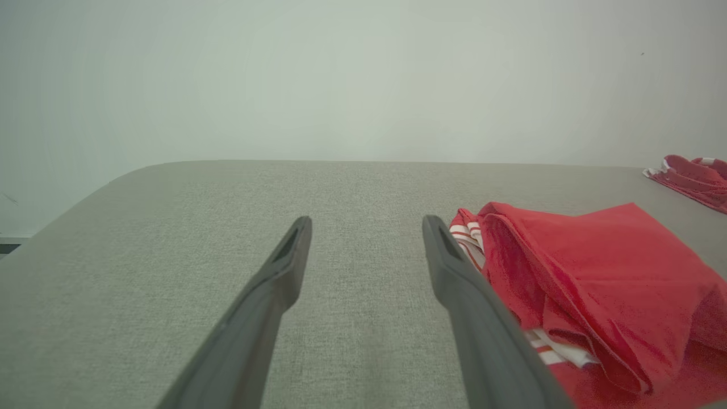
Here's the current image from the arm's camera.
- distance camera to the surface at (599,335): 159 mm
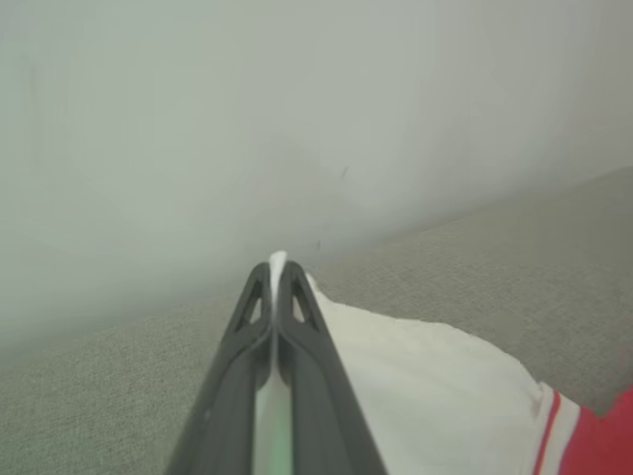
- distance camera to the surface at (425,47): 409 mm
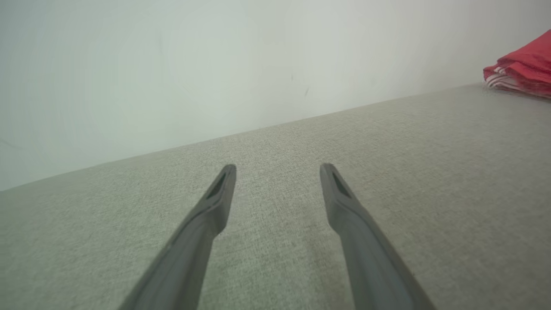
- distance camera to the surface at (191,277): 63 mm
